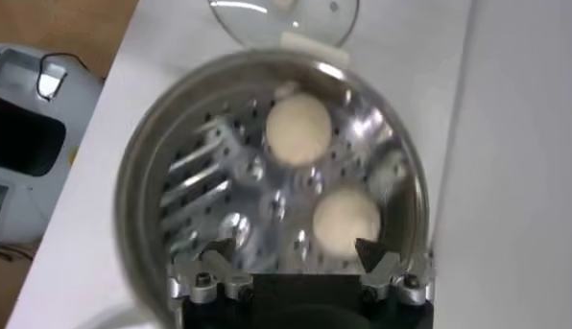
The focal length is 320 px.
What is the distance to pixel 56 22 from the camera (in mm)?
1201

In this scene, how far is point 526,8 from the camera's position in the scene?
0.529m

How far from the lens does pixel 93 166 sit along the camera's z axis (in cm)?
46.0

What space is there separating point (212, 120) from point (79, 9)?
49.86 inches

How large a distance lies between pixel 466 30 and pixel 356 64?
26.4 centimetres

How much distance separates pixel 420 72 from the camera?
60.3cm

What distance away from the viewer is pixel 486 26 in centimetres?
61.3

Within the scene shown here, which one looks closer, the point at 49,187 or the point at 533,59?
the point at 533,59

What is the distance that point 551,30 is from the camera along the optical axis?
0.470m

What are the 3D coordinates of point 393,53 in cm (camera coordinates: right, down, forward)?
(20.1, -20.9, 59.5)

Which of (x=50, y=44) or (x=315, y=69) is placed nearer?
(x=315, y=69)

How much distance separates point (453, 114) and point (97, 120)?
62.2 cm

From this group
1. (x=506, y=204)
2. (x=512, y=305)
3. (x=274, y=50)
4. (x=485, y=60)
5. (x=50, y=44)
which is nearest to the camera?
(x=274, y=50)

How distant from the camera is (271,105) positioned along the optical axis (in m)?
0.374

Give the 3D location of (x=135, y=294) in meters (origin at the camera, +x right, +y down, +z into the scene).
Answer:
(-0.123, 0.106, 0.251)

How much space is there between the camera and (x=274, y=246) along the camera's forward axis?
0.350m

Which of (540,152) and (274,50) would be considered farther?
(540,152)

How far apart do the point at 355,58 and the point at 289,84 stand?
261 mm

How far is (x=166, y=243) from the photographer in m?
0.327

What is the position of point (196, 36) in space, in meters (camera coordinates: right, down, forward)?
(-0.150, -0.213, 0.524)

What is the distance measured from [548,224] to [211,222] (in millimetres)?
403

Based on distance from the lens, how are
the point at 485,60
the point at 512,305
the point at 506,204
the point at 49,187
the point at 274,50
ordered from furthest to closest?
1. the point at 49,187
2. the point at 485,60
3. the point at 506,204
4. the point at 512,305
5. the point at 274,50

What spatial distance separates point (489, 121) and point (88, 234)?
0.652 meters
